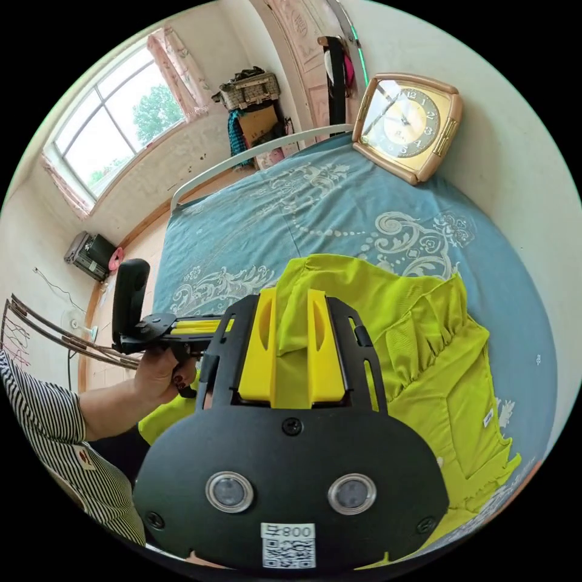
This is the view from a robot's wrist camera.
Operator: How distant is pixel 250,229 from pixel 407,412 in meters? Digits only.
Robot: 0.546
Operator: How distant is pixel 385,239 from pixel 173,202 in meters? Digits only.
Robot: 0.889
Operator: How distant is pixel 304,176 from pixel 425,186 in meters? Digits only.
Robot: 0.419
Operator: Depth reading at pixel 179,185 in meters? Digits only.
Robot: 2.311
Operator: Say how much deeper pixel 250,229 sits than pixel 385,239. Give it in meters. Digits only.
Robot: 0.125
